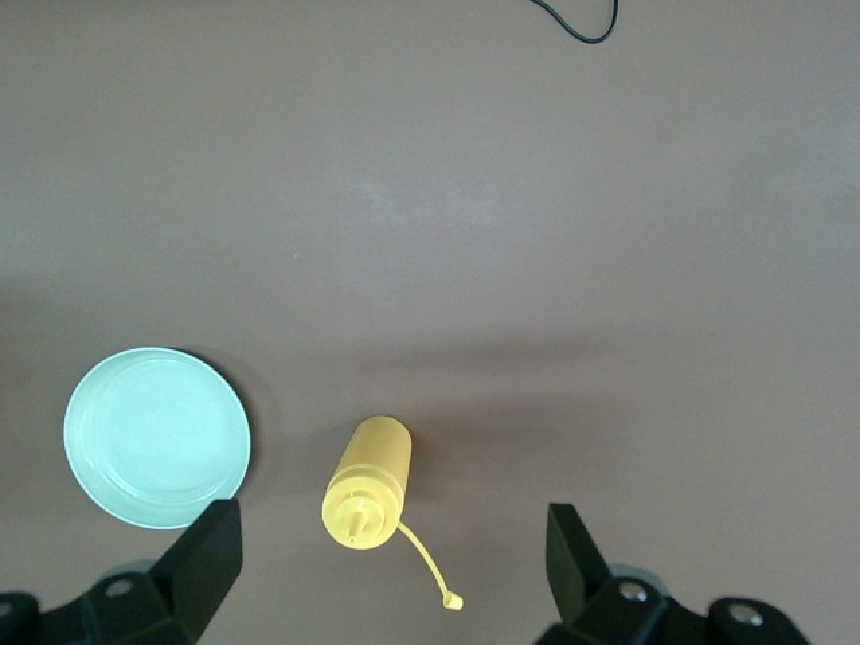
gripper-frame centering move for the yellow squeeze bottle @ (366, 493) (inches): left: 1.5, down: 3.8
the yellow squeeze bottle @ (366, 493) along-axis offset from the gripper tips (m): 0.226
